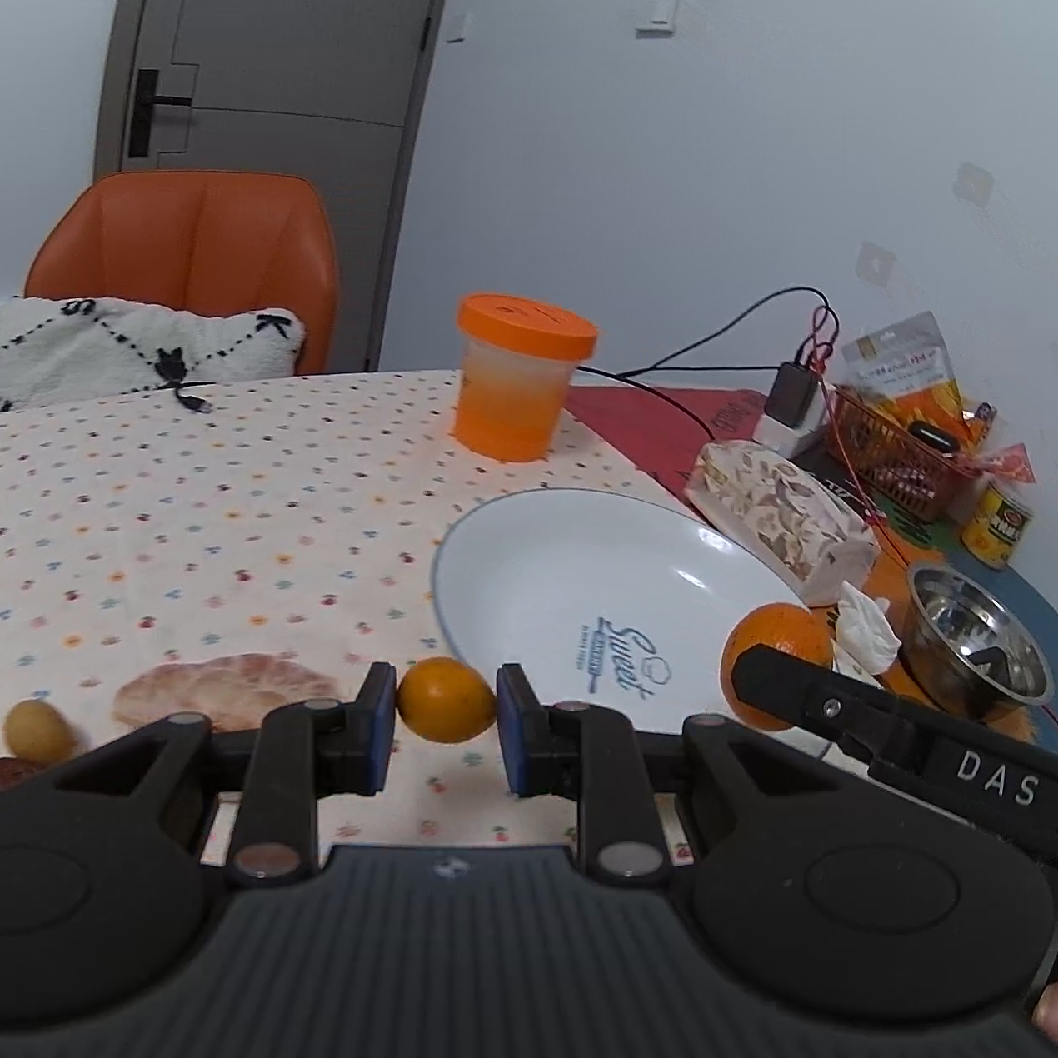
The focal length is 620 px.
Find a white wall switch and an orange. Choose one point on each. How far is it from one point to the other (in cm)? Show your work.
White wall switch: pixel (656, 17), depth: about 77.2 cm
Orange: pixel (444, 702), depth: about 14.0 cm
Difference across the image: about 102.3 cm
Depth difference = 77.2 - 14.0 = 63.2 cm
Total distance = sqrt(difference across the image^2 + depth difference^2) = sqrt(102.3^2 + 63.2^2) = 120.2 cm
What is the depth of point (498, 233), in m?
1.297
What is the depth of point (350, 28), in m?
1.207
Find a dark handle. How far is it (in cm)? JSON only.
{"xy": [147, 78], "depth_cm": 104.3}
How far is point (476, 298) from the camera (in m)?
0.427
